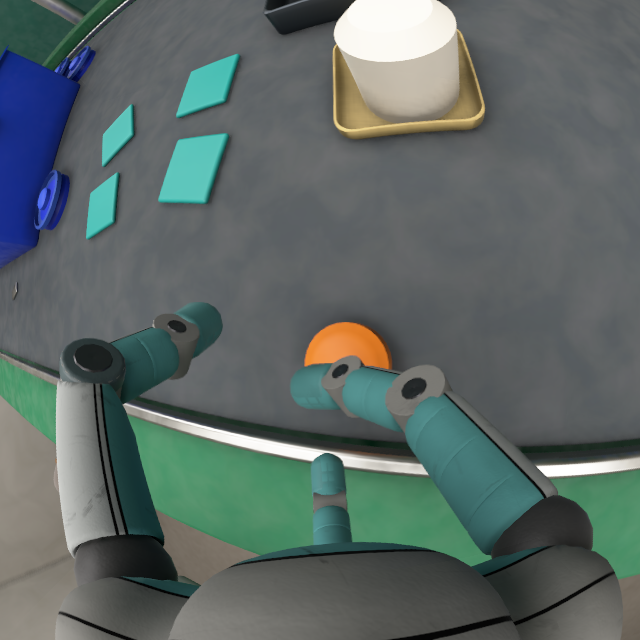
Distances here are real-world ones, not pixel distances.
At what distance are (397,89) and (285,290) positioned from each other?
7.39 inches

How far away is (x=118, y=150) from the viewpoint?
38.5 centimetres

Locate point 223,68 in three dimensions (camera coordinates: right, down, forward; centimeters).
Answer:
(-12.2, -31.7, 30.7)

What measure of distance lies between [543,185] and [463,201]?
0.071 metres

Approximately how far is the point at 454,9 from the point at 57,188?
0.685 m

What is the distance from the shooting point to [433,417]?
83 mm

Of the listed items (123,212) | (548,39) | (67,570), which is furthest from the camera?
(67,570)

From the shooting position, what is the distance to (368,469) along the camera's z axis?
226 mm

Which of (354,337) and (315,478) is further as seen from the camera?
(354,337)

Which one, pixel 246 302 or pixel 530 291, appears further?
pixel 246 302

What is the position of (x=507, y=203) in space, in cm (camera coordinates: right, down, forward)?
(14.5, -9.0, 20.8)

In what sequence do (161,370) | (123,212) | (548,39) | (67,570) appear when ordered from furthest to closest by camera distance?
(67,570) > (123,212) > (548,39) > (161,370)

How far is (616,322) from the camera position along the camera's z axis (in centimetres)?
17.4

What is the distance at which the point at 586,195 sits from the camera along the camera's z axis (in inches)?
7.15

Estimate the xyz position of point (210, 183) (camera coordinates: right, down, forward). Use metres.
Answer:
(-0.115, -0.143, 0.303)

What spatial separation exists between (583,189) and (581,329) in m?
0.113

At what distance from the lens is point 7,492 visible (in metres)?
1.419

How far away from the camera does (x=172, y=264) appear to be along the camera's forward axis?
0.328 meters

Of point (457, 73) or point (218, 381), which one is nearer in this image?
point (457, 73)

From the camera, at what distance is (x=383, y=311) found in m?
0.245

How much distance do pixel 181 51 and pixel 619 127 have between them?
0.590 metres

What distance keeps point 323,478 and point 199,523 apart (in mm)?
264

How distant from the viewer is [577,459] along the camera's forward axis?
0.554ft
